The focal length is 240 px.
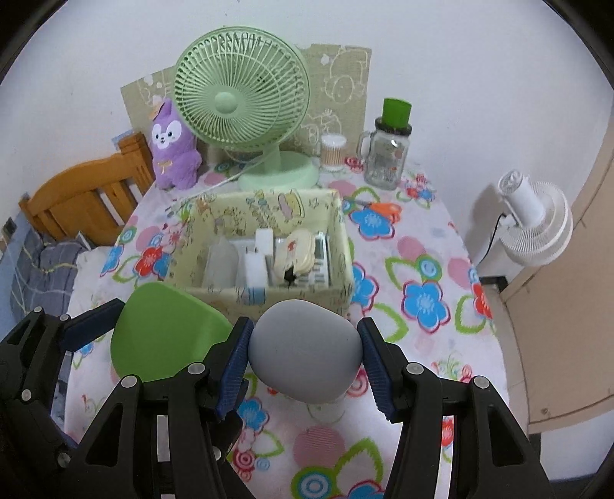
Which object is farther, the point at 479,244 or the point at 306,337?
the point at 479,244

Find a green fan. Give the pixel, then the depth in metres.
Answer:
(242, 104), 0.254 metres

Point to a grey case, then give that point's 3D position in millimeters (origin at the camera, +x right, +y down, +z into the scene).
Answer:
[305, 351], at (0, 39, 100)

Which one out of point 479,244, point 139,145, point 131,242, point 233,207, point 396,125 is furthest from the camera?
point 479,244

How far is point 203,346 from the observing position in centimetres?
10.9

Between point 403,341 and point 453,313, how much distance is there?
0.321 ft

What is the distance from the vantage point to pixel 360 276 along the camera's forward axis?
33.5 cm

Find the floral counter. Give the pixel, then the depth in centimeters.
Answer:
(434, 246), 36.8 centimeters

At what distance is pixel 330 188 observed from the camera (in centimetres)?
46.1

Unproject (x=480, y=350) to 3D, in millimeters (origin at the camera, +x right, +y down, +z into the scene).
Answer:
(252, 126, 254)

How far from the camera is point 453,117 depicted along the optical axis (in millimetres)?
427

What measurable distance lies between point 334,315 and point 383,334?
20.4 cm

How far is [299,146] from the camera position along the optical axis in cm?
53.2

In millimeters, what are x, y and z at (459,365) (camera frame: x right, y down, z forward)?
(208, 138, 246)

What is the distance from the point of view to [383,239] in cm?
37.7

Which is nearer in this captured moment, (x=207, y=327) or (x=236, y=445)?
(x=207, y=327)

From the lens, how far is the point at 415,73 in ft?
1.165

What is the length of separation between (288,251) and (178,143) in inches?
14.21

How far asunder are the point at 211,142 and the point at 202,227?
158mm

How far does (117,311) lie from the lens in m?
0.117

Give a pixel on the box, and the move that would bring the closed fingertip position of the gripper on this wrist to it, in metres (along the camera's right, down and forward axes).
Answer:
[265, 294], offset (-0.037, -0.008, 0.083)
